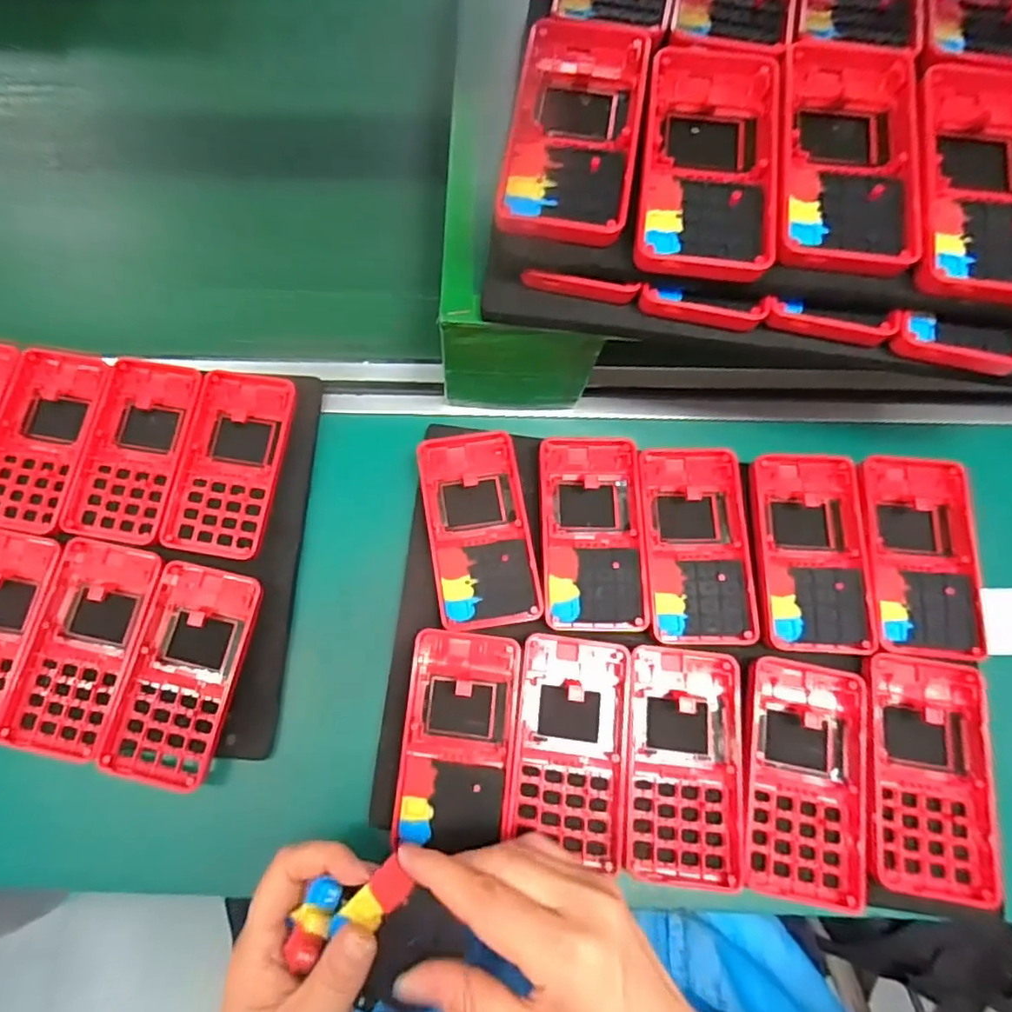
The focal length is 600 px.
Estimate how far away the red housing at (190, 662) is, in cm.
35.2
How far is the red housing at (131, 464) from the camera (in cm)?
39.0
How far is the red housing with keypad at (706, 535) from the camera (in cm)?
36.9
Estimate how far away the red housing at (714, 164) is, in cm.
29.7
